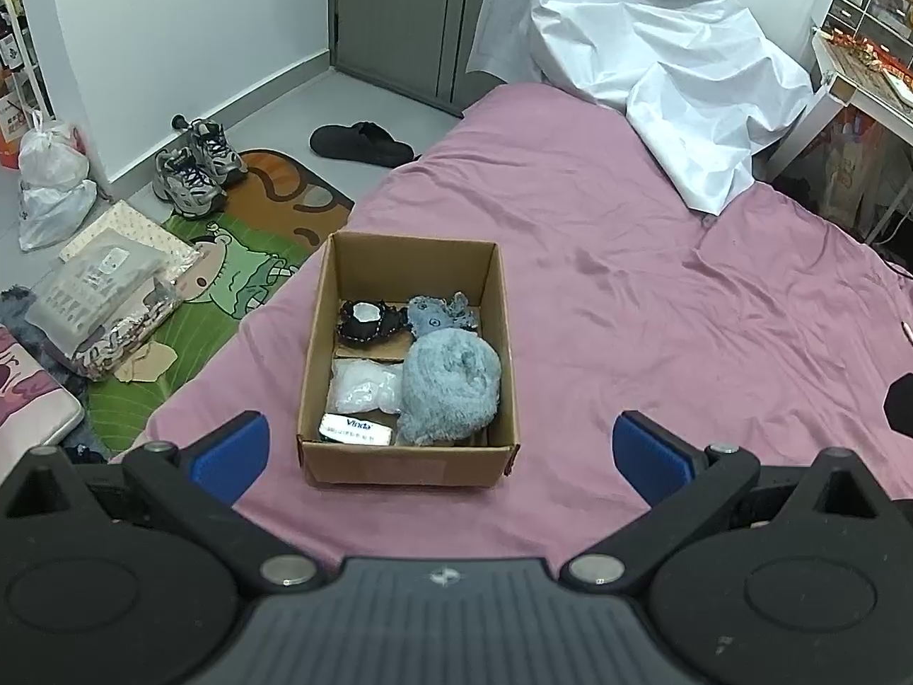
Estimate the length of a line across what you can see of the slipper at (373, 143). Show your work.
True size ≈ 27.9 cm
Endpoints: (311, 134), (414, 150)
Size in pixels = √((414 − 311)² + (150 − 134)²) = 104 px
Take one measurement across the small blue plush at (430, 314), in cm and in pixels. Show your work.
True size ≈ 6.2 cm
Endpoints: (407, 318), (471, 308)
Size in pixels = √((471 − 407)² + (318 − 308)²) = 65 px
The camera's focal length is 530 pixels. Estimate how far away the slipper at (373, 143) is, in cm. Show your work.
Distance = focal length × true size ÷ size in pixels = 530 × 27.9 ÷ 104 = 142.2 cm
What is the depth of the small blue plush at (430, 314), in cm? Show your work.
Distance = focal length × true size ÷ size in pixels = 530 × 6.2 ÷ 65 = 50.6 cm
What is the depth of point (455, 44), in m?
1.366
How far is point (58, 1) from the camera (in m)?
0.750
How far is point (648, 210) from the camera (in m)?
0.624
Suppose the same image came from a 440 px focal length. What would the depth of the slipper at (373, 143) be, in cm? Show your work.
Distance = focal length × true size ÷ size in pixels = 440 × 27.9 ÷ 104 = 118.0 cm
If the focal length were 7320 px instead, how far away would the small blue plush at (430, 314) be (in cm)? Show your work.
Distance = focal length × true size ÷ size in pixels = 7320 × 6.2 ÷ 65 = 698.2 cm
